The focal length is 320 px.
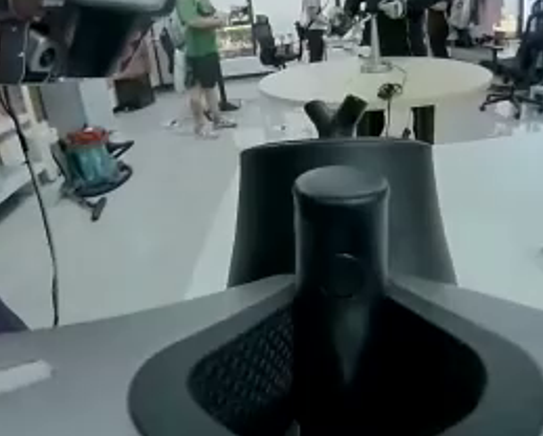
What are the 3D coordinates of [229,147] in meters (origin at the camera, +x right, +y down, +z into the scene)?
(-0.386, -0.609, 2.834)

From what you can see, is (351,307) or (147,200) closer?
(351,307)

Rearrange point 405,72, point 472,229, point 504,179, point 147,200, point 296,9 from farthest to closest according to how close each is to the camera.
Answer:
point 296,9
point 147,200
point 405,72
point 504,179
point 472,229

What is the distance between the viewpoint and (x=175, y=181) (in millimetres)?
2440

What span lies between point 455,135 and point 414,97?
5.991 feet

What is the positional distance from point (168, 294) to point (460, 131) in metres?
2.410

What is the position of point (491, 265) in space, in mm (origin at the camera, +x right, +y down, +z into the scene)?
(204, 57, 266)

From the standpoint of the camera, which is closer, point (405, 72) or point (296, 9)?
point (405, 72)

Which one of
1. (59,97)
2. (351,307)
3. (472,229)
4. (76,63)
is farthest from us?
(59,97)

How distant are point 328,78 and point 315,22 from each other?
2.879 m

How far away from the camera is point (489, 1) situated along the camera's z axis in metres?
3.759

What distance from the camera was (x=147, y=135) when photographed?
340.0 cm

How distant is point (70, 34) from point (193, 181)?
2227mm

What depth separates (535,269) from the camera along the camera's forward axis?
0.796 feet

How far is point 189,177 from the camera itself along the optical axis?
2.461 metres

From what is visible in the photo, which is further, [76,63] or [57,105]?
[57,105]

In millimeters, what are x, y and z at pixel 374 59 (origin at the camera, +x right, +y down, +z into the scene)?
(425, -660, 1171)

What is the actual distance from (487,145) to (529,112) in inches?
113.71

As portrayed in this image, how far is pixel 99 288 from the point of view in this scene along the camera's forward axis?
1.623 metres

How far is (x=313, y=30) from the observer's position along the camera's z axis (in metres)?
3.403

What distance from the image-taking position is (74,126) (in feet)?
10.278

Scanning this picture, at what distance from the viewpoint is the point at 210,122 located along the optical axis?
11.347 ft

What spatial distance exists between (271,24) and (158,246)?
4.262 m
